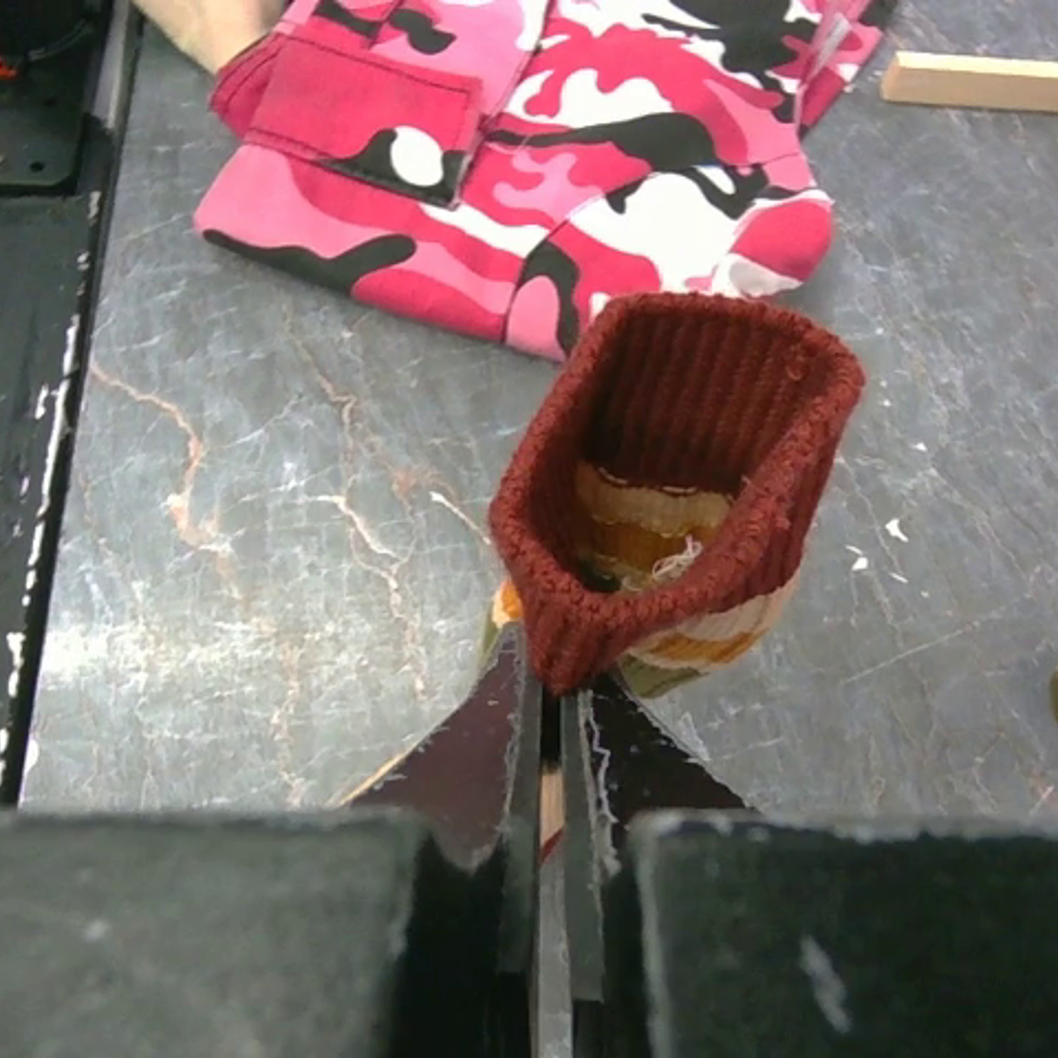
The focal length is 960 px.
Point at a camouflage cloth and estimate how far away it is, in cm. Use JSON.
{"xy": [514, 159], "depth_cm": 43.2}
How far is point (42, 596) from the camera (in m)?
0.369
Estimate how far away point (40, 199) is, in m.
0.434
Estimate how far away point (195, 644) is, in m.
0.366
